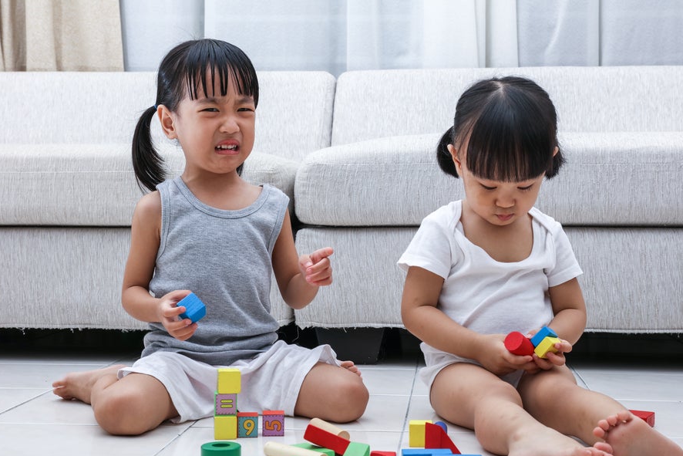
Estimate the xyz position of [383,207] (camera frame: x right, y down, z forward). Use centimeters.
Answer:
(8, -4, 161)

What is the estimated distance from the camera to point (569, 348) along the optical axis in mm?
1075

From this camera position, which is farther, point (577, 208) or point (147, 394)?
point (577, 208)

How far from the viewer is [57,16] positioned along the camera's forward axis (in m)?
2.62

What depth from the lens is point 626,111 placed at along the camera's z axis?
2137 millimetres

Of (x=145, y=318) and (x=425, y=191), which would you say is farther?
(x=425, y=191)

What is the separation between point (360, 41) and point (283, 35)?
0.84ft

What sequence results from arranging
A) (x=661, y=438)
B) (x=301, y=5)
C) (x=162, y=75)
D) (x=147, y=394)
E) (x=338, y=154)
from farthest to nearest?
(x=301, y=5)
(x=338, y=154)
(x=162, y=75)
(x=147, y=394)
(x=661, y=438)

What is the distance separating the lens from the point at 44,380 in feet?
5.00

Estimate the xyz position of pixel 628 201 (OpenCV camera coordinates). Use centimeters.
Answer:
(54, -5, 156)

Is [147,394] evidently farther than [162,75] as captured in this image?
No

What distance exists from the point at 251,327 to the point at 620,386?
67 cm

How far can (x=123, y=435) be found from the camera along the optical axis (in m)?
1.13

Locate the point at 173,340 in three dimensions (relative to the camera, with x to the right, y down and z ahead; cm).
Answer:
(-26, 17, 129)

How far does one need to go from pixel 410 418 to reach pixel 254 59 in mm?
1670

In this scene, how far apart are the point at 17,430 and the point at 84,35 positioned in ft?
5.65

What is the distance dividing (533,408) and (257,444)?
385 mm

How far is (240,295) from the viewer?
4.30 ft

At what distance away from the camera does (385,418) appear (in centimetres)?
124

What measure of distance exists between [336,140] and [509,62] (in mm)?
619

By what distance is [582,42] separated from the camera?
2.50 meters

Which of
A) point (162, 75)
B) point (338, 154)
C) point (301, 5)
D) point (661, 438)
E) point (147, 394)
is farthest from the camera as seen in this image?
point (301, 5)

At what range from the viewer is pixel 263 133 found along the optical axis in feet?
7.31
